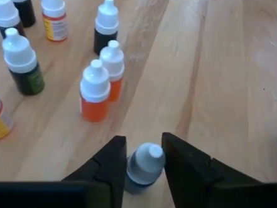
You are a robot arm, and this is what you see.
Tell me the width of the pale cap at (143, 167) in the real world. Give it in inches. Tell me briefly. The pale cap at (143, 167) measures 0.7in across.
